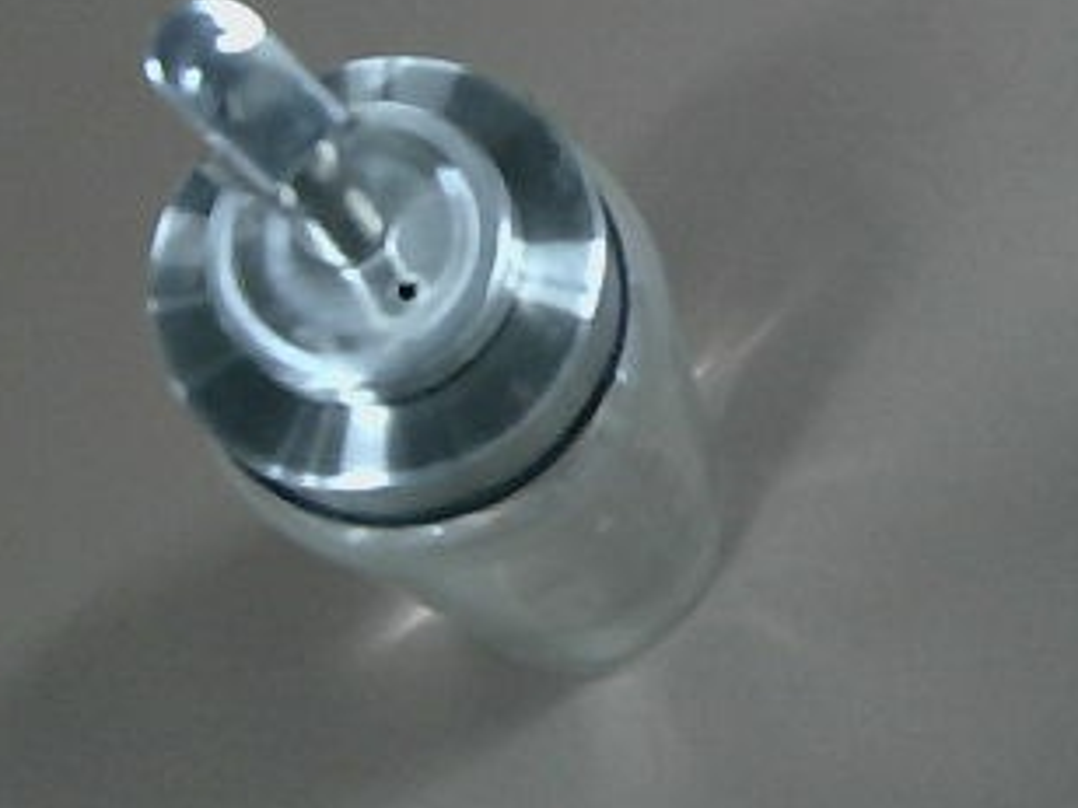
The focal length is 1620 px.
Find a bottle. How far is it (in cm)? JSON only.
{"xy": [407, 299], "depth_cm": 17.1}
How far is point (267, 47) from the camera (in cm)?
14.0
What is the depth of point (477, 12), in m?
0.37
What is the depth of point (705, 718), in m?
0.32
